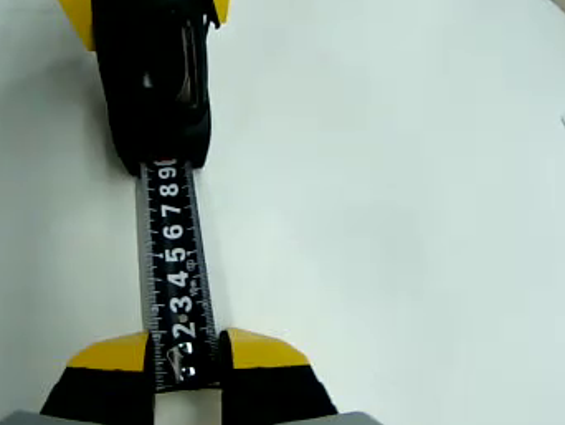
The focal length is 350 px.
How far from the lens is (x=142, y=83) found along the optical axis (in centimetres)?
11.7

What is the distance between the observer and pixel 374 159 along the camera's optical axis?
0.621 ft

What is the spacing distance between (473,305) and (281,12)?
24.7 cm

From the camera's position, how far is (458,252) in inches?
6.75

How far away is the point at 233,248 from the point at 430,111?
166 mm

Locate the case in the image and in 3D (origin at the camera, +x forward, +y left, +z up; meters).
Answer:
[156, 62], at (0.114, 0.045, 0.056)

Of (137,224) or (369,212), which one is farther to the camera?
(369,212)

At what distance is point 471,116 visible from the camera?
230mm

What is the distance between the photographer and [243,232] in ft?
0.507

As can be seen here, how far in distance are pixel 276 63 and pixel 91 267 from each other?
0.167 m

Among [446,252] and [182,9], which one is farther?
[446,252]

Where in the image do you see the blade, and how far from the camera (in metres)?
[177, 278], 0.122 metres

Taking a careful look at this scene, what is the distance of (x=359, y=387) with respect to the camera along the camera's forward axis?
132 mm

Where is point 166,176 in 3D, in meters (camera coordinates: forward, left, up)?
(0.145, 0.050, 0.016)

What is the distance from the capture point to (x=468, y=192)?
193 millimetres

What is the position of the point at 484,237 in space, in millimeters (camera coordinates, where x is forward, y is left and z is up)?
(180, -120, -18)

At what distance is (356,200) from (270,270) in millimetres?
57

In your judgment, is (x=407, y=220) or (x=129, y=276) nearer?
(x=129, y=276)

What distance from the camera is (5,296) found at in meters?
0.115
